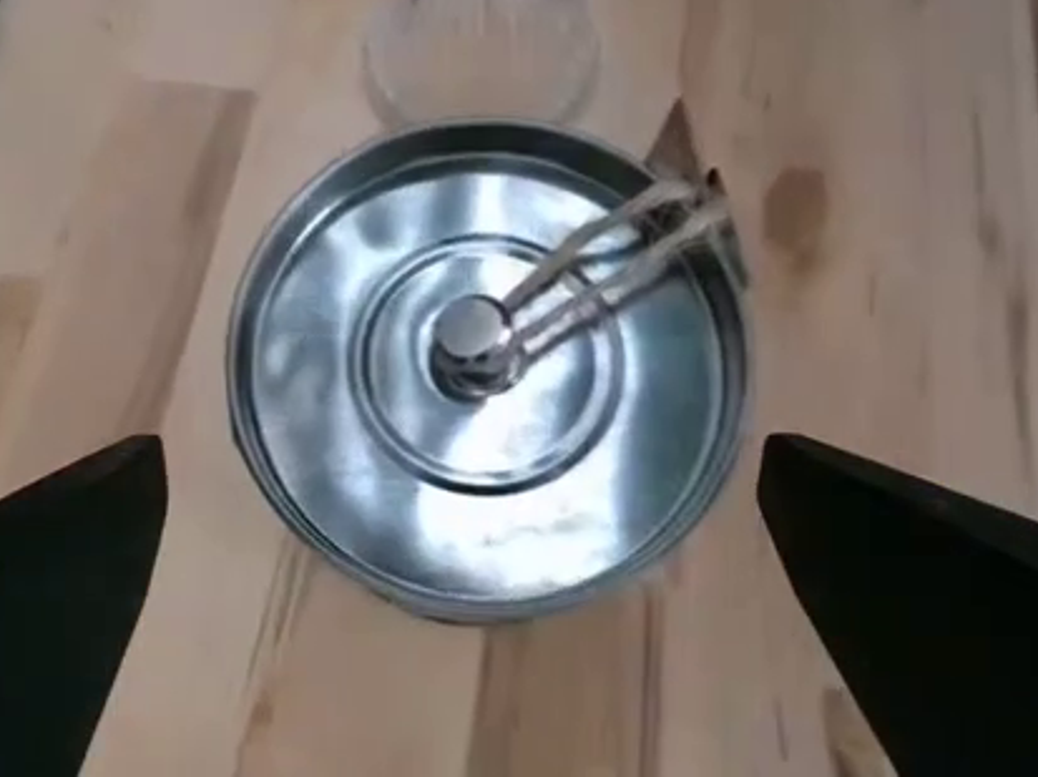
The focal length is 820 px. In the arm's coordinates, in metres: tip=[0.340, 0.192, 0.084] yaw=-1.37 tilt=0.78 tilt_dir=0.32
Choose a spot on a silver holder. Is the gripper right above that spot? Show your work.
Silver holder: pixel (493, 375)
Where the gripper would land: (483, 479)
Gap right in the image ≈ 0.002 m
Gap up in the image ≈ 0.015 m
Image right, in the arm's axes = (cos(yaw), sin(yaw)) = (cos(-1.37), sin(-1.37)) = (0.199, -0.980)
Image up, in the arm's axes = (-sin(yaw), cos(yaw)) = (0.980, 0.199)
Move = gap right * image right + gap up * image up = 0.002 * (0.199, -0.980) + 0.015 * (0.980, 0.199) = (0.015, 0.001) m
Target = tip + move = (0.340, 0.192) + (0.015, 0.001) = (0.355, 0.193) m
Length of the move = sqrt(0.015^2 + 0.001^2) = 0.015 m
Lined up (within 0.02 m)? 0.015 < 0.02, so yes
